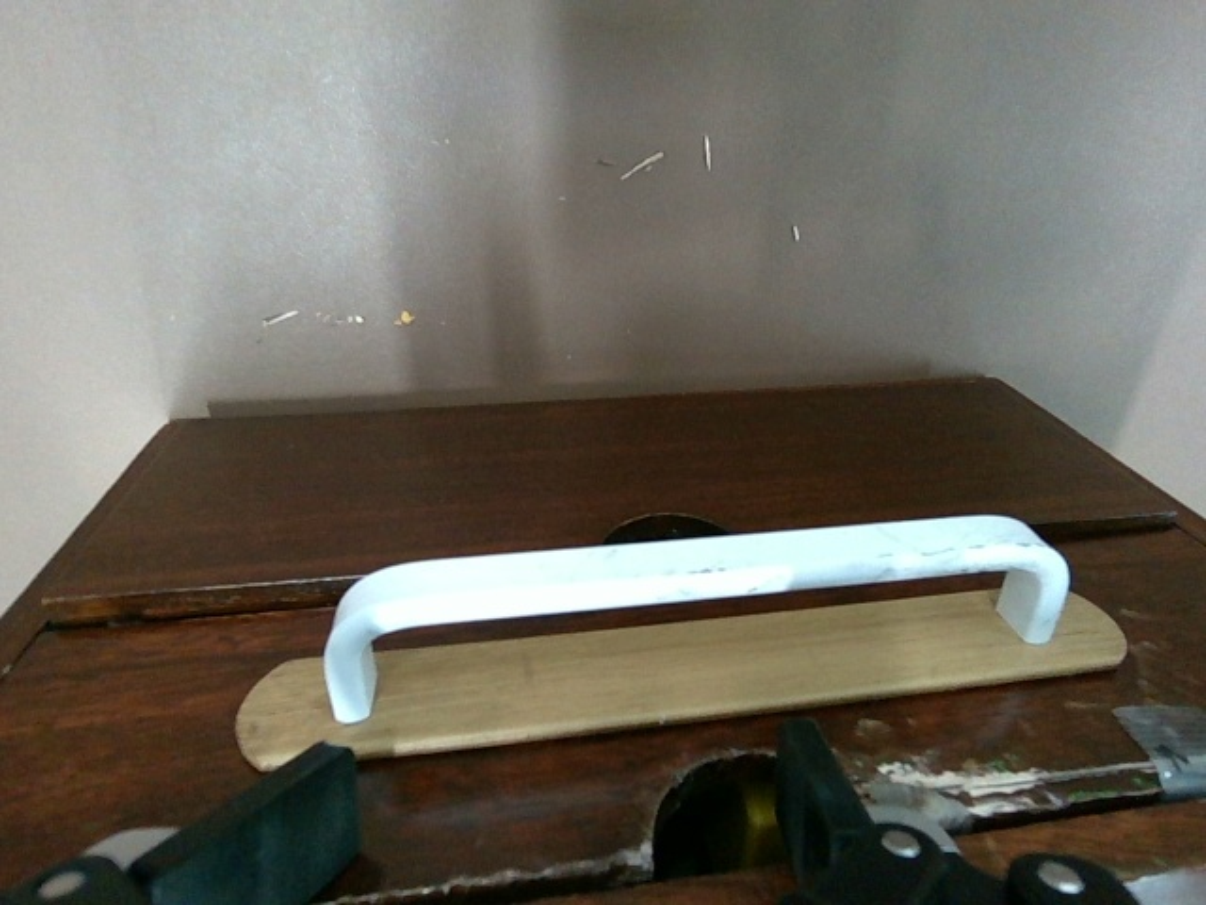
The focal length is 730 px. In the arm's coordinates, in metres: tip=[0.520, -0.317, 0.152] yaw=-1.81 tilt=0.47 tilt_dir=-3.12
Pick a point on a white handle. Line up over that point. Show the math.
White handle: at (688, 575)
Going straight down, the gripper lands at: (530, 416)
Offset right in the picture: about 0.028 m
Offset up in the picture: about 0.041 m, after correcting for the viewing angle (in raw pixels, the point is below the landing spot)
Picture right, in the arm's axes = (cos(yaw), sin(yaw)) = (cos(-1.81), sin(-1.81)) = (-0.237, -0.972)
Picture up, in the arm's axes = (-sin(yaw), cos(yaw)) = (0.972, -0.237)
Move = offset right * picture right + offset up * picture up = 0.028 * (-0.237, -0.972) + 0.041 * (0.972, -0.237) = (0.033, -0.037) m
New position = tip + move = (0.520, -0.317) + (0.033, -0.037) = (0.553, -0.354) m
Distance to move = sqrt(0.033^2 + (-0.037)^2) = 0.050 m
Lined up before the move (within 0.02 m)? 0.050 >= 0.02, so no
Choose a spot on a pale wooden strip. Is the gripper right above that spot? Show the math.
Pale wooden strip: at (679, 668)
Going straight down, the gripper lands at: (530, 416)
Offset right in the picture: about 0.027 m
Offset up in the picture: about 0.012 m, after correcting for the viewing angle (in raw pixels, the point is below the landing spot)
Picture right, in the arm's axes = (cos(yaw), sin(yaw)) = (cos(-1.81), sin(-1.81)) = (-0.237, -0.972)
Picture up, in the arm's axes = (-sin(yaw), cos(yaw)) = (0.972, -0.237)
Move = offset right * picture right + offset up * picture up = 0.027 * (-0.237, -0.972) + 0.012 * (0.972, -0.237) = (0.005, -0.029) m
New position = tip + move = (0.520, -0.317) + (0.005, -0.029) = (0.525, -0.346) m
Distance to move = sqrt(0.005^2 + (-0.029)^2) = 0.029 m
Lined up (within 0.02 m)? 0.029 >= 0.02, so no
